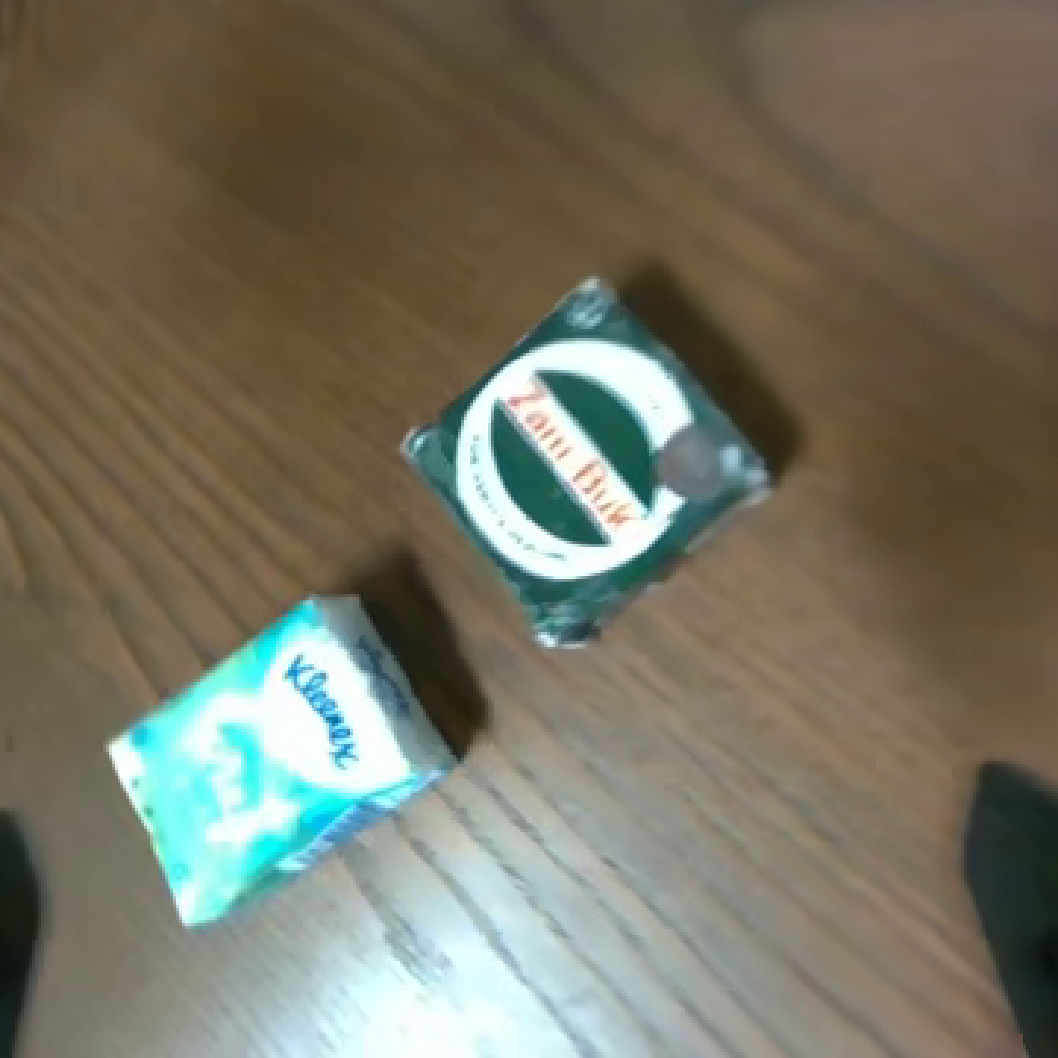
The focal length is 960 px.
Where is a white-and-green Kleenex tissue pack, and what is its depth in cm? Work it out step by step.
Pixel: (283, 753)
Opposite edges: (150, 837), (401, 672)
Size in the image = sqrt((401 - 150)^2 + (837 - 672)^2) = 300 px
Real size ≈ 7.4 cm
Depth = focal length * real size / size in the image = 960 * 7.4 / 300 = 23.7 cm
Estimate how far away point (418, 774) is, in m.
0.22
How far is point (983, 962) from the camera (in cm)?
8.3
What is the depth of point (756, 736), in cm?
21.7
